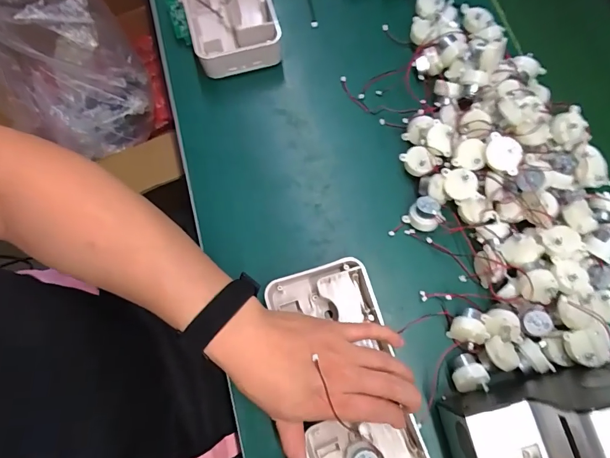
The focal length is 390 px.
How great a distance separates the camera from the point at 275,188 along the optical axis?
44.0 centimetres

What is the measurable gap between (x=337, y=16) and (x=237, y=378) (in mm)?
446

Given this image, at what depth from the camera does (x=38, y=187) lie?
11.35 inches

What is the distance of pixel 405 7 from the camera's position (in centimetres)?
49.2

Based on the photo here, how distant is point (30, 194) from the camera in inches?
11.36

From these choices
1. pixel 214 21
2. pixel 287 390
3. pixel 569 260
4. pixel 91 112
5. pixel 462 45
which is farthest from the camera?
pixel 91 112

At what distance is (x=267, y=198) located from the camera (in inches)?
17.23

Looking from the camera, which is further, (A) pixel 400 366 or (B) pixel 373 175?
(B) pixel 373 175

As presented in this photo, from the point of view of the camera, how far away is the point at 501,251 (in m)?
0.38

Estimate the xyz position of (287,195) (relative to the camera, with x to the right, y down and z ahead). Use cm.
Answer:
(-1.9, -3.8, 43.7)

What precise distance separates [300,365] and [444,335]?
0.550 feet

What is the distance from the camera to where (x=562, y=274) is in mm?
353

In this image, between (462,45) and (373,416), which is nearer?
(373,416)

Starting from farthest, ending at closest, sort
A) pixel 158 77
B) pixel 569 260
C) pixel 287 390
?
pixel 158 77
pixel 569 260
pixel 287 390

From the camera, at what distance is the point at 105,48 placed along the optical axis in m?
0.85

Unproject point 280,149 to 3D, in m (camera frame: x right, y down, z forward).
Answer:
(-0.027, -0.094, 0.457)

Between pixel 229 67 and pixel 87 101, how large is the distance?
1.751ft

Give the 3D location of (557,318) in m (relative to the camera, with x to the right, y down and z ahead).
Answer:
(0.247, 0.087, 0.368)

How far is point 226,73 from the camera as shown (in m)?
0.47

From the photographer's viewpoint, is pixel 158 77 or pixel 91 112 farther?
pixel 158 77

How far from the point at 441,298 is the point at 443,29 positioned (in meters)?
0.33

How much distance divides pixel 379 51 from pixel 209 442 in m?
0.52

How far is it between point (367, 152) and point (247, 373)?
0.28m
